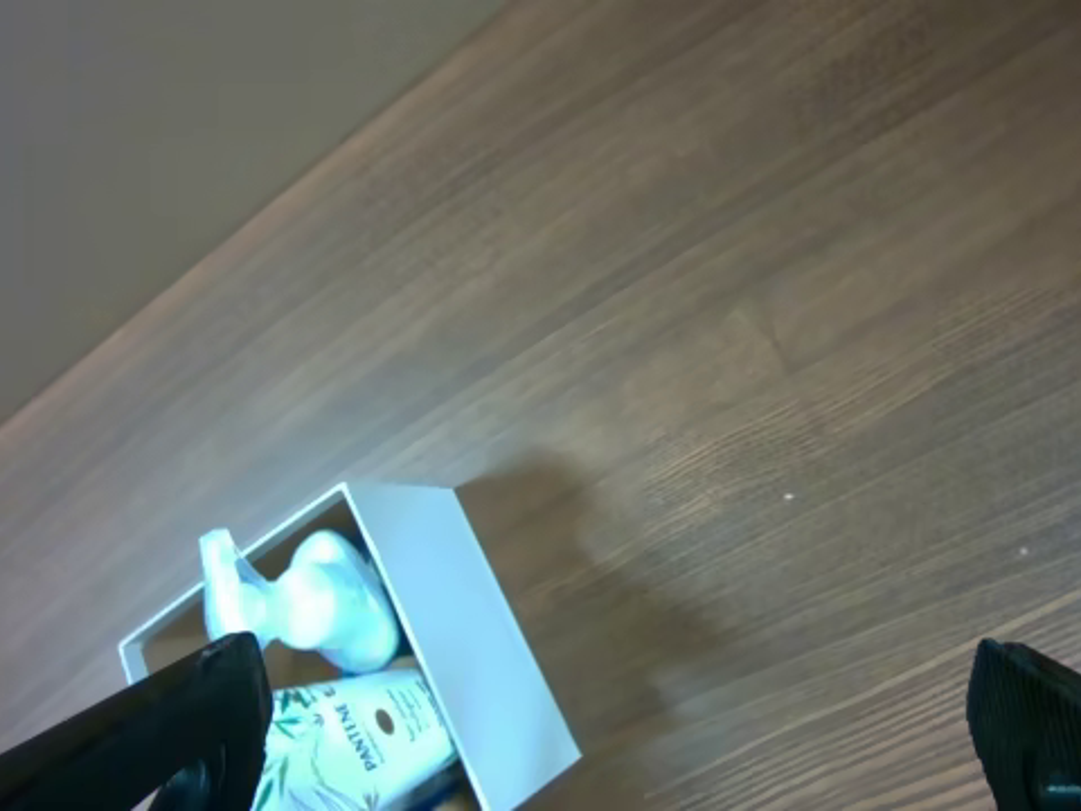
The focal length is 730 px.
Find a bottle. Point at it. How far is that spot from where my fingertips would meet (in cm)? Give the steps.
Where the fingertips would meet: at (635, 671), depth ≈ 9.5 cm
Bottle: at (320, 609), depth ≈ 35.2 cm
Forward = object depth − fingertip depth = 35.2 − 9.5 = 25.7 cm
Right of the fingertips ≈ -15.3 cm
Down from the fingertips ≈ 6.5 cm
Distance = √(forward² + right² + down²) = √(25.7² + (-15.3)² + 6.5²) = 30.6 cm
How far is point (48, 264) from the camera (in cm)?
53.0
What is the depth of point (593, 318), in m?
0.466
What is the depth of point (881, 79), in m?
0.428
